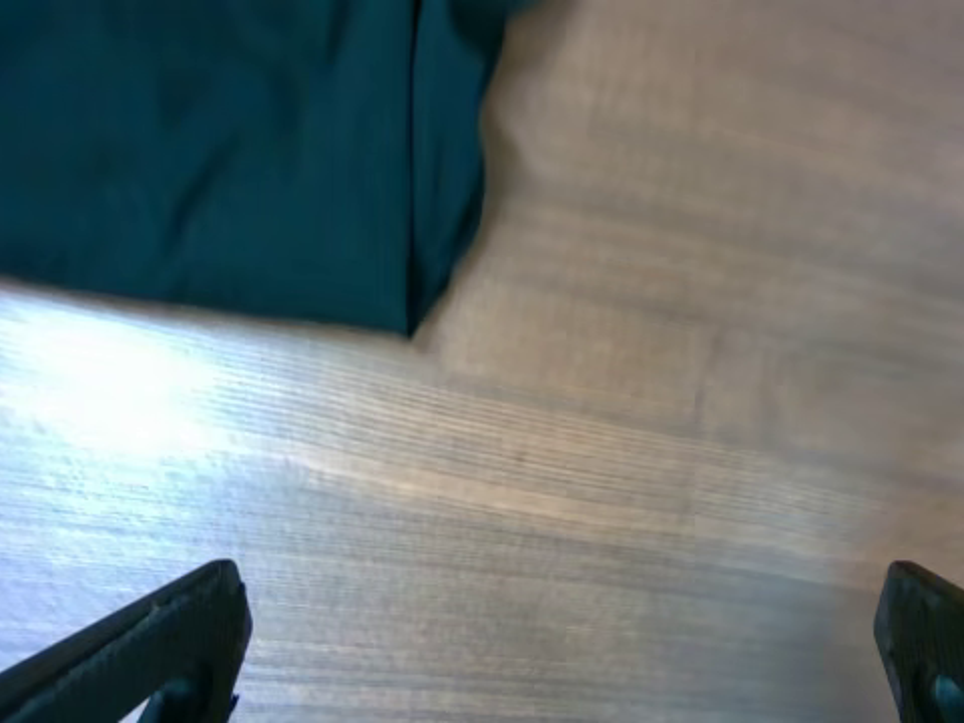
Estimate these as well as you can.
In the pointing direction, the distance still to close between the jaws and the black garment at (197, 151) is 16.4cm.
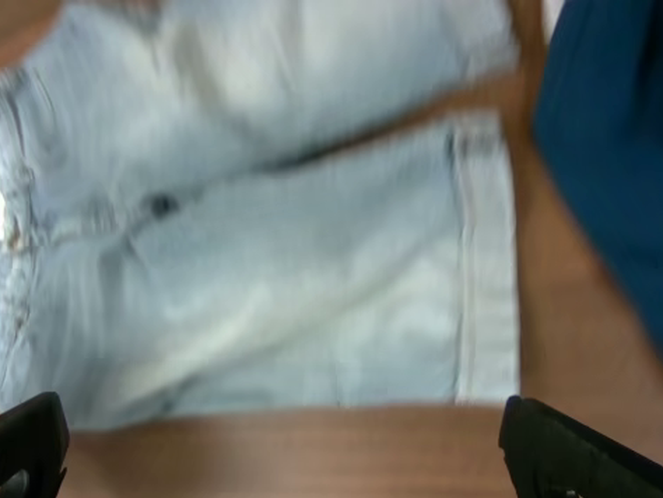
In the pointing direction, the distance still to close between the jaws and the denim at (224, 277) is 25.9cm.
